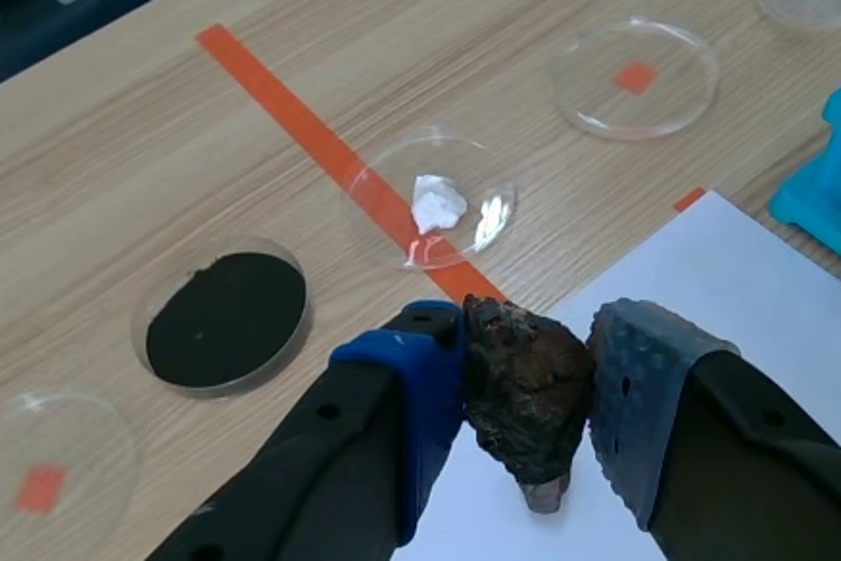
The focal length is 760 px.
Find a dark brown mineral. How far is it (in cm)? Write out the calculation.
Pixel: (528, 371)
Edge pixels: (467, 406), (590, 403)
Size in the image = sqrt((590 - 467)^2 + (406 - 403)^2) = 123 px
True size: about 2.4 cm
Distance = focal length * true size / size in the image = 760 * 2.4 / 123 = 14.8 cm
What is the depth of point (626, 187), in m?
0.385
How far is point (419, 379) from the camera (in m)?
0.119
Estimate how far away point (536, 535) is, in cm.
29.9
